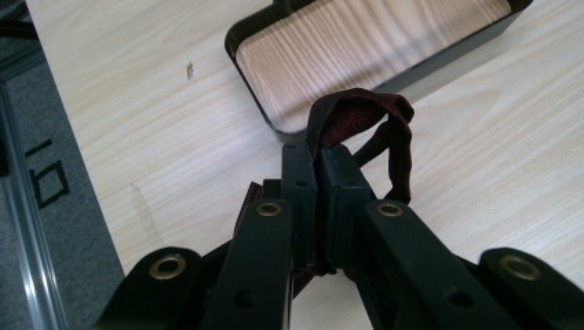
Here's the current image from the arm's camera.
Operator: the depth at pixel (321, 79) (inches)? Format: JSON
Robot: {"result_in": 9}
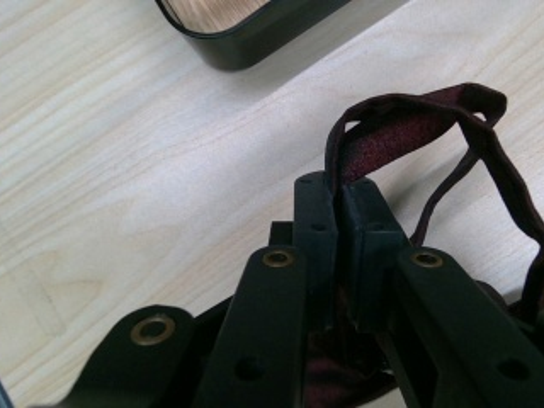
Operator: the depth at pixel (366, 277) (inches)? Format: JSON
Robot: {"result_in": 3}
